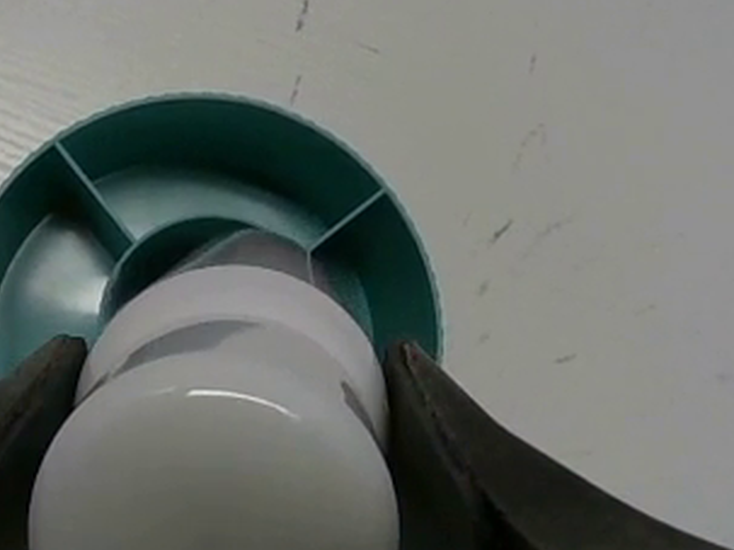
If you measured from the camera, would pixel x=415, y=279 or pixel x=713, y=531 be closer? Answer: Pixel x=415, y=279.
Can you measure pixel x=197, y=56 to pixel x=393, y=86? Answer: 85 mm.
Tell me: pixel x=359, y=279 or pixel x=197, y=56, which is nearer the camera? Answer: Pixel x=359, y=279.
